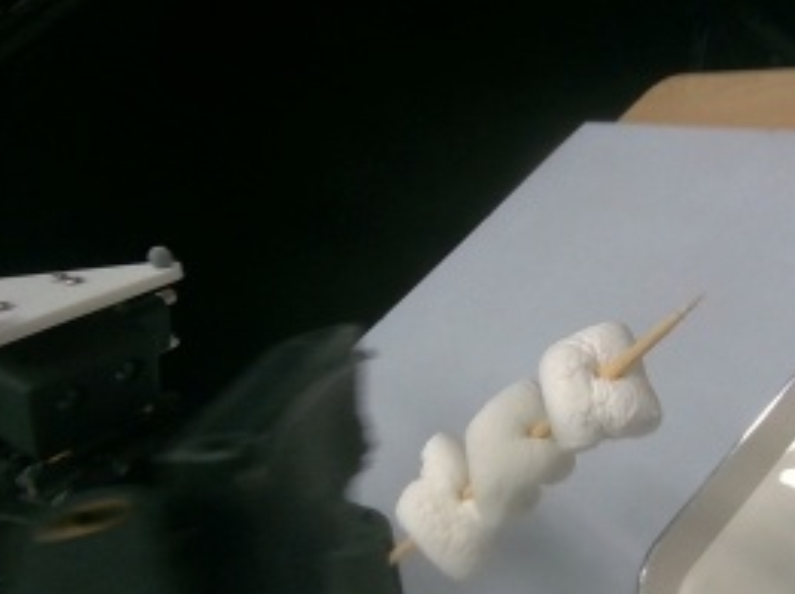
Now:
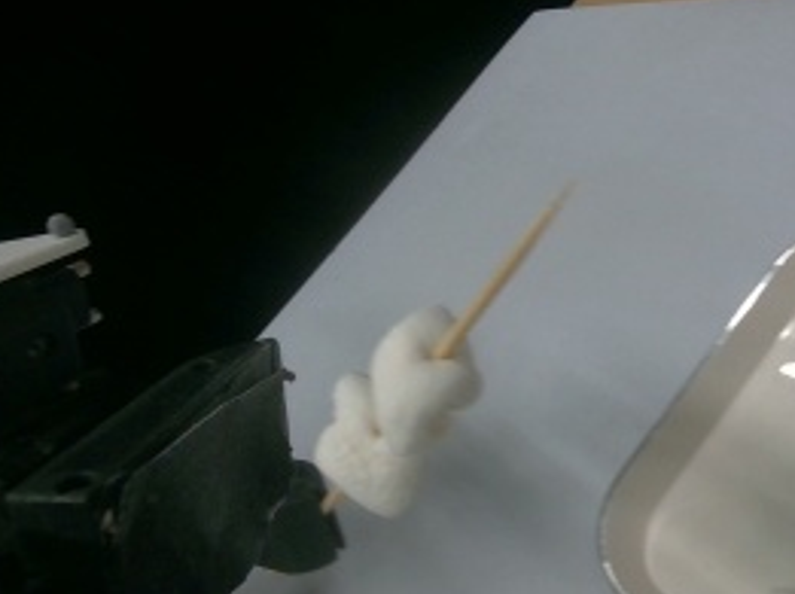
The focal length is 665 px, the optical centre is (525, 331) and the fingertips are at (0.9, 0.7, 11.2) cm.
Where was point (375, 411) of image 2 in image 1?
[466, 476]
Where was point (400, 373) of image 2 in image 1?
[497, 445]
